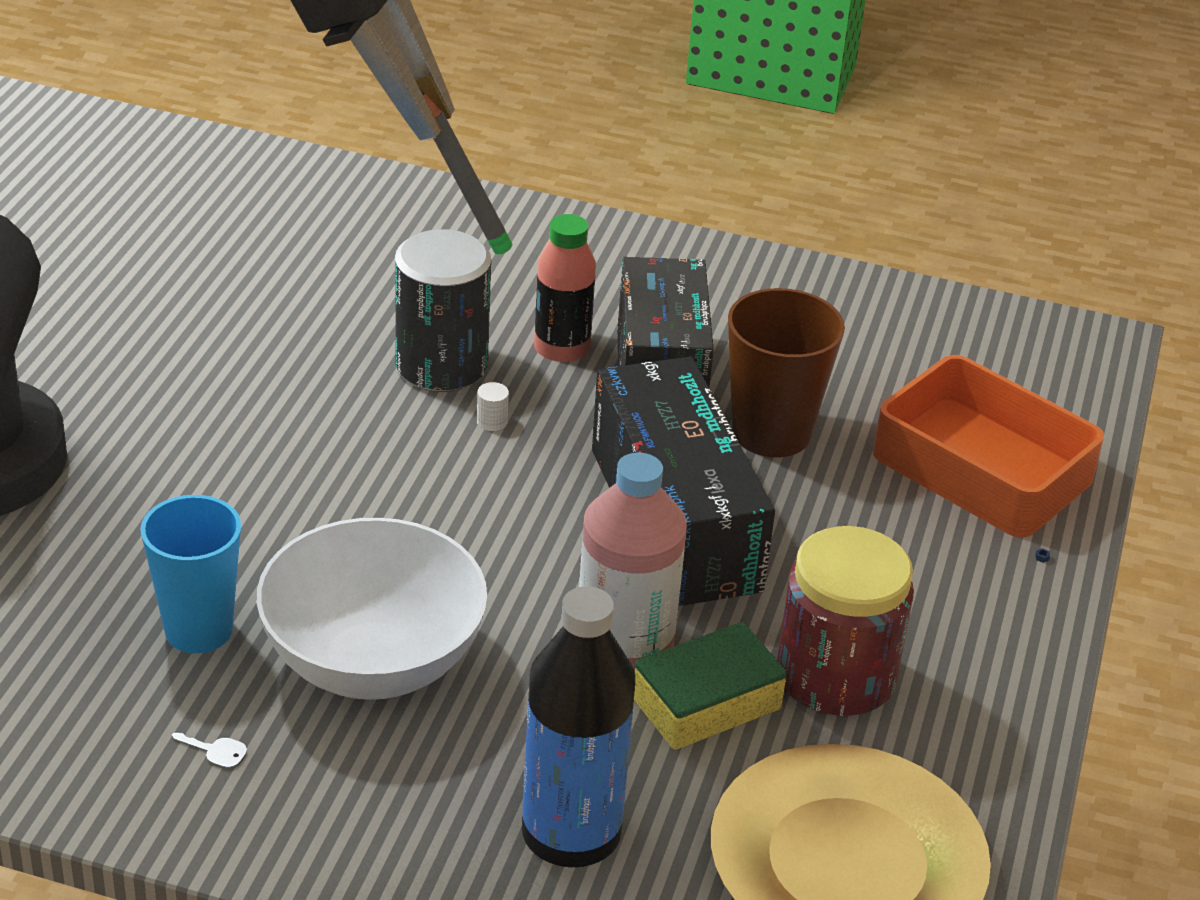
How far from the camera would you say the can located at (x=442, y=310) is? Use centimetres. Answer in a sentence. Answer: The can located at (x=442, y=310) sits 173 centimeters from the camera.
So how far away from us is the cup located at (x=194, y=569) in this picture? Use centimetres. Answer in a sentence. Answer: In camera coordinates, the cup located at (x=194, y=569) has a depth of 149 centimeters.
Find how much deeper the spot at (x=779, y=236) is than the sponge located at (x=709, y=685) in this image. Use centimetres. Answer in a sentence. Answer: Compared with the sponge located at (x=709, y=685), the spot at (x=779, y=236) is farther from the lens by 179 centimeters.
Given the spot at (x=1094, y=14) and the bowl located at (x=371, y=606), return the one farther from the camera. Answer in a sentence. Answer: Of the spot at (x=1094, y=14) and the bowl located at (x=371, y=606), the more distant from the viewpoint is the spot at (x=1094, y=14).
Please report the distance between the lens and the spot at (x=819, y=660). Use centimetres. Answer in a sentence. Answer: In this image, the depth of the spot at (x=819, y=660) is roughly 150 centimeters.
